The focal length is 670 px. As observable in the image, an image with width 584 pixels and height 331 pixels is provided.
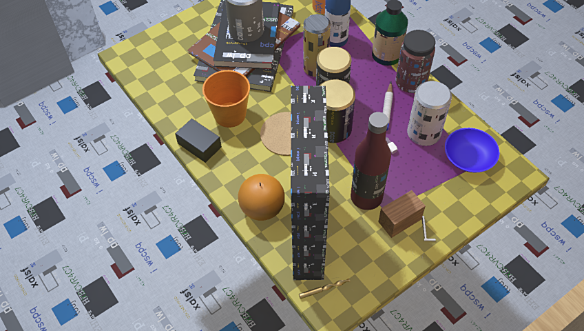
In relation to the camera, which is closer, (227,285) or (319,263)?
(319,263)

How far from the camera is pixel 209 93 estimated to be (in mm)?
1310

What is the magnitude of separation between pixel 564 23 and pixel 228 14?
1.838 metres

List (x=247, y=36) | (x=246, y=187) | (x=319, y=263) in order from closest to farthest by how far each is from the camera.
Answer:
1. (x=319, y=263)
2. (x=246, y=187)
3. (x=247, y=36)

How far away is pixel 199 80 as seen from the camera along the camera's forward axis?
55.14 inches

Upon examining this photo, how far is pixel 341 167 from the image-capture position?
127.7 cm

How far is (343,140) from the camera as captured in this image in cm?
130.4

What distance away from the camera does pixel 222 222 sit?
220.9 cm

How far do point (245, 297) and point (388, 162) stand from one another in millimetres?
1074

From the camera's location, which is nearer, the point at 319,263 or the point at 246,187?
the point at 319,263

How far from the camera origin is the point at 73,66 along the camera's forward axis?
259.9 centimetres

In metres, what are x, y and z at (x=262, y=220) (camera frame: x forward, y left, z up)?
(1.188, 0.053, -0.097)

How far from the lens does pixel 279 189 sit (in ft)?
3.865

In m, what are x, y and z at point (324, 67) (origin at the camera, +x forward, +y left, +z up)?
(1.257, -0.060, 0.184)

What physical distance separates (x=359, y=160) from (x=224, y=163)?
0.973 ft

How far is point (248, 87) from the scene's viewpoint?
1.283m

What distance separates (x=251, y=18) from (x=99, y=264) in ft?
3.695
